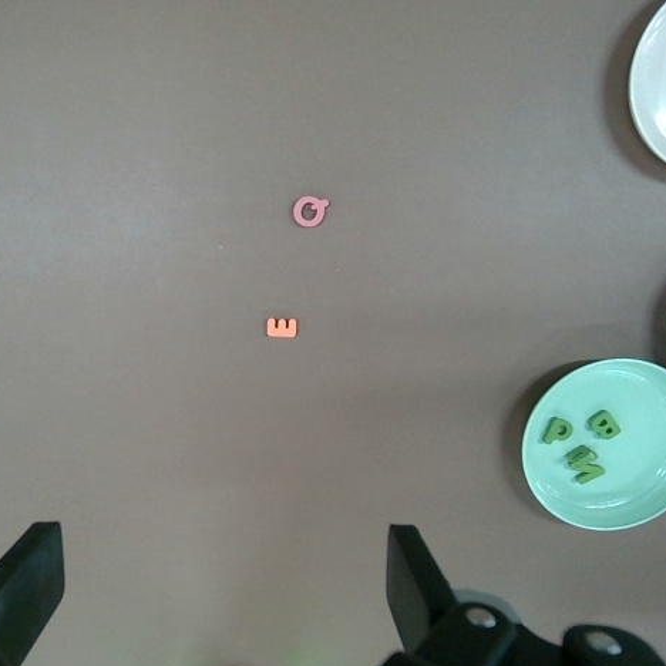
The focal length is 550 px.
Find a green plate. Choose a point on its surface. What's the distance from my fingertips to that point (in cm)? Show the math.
Where the fingertips would meet: at (224, 556), depth ≈ 16.4 cm
Green plate: at (655, 468), depth ≈ 62.5 cm
Forward = object depth - fingertip depth = 62.5 - 16.4 = 46.1 cm
Right of the fingertips ≈ 46.3 cm
Down from the fingertips ≈ 7.7 cm
Total distance = √(forward² + right² + down²) = √(46.1² + 46.3² + 7.7²) = 65.8 cm
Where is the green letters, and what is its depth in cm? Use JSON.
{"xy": [587, 471], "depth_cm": 62.6}
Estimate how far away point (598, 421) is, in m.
0.61
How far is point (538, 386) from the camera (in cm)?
62.2
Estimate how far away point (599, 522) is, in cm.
62.3
